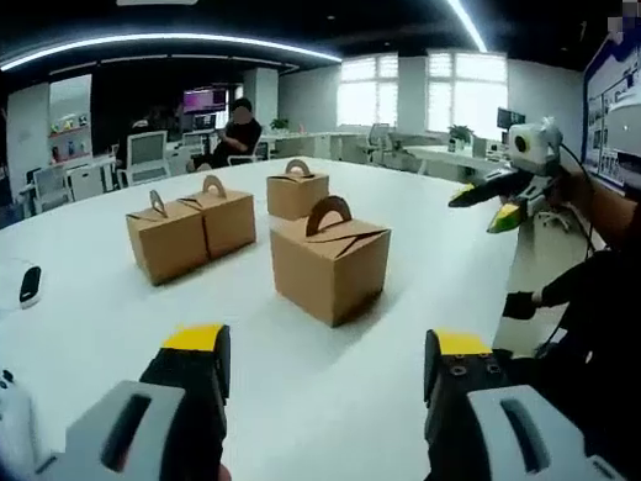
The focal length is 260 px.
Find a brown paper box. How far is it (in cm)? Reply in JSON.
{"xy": [330, 265], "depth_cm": 22.5}
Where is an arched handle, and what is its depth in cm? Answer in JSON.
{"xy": [210, 181], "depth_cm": 39.7}
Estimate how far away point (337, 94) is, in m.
5.537
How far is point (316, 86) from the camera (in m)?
5.816
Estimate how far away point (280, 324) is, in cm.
25.1
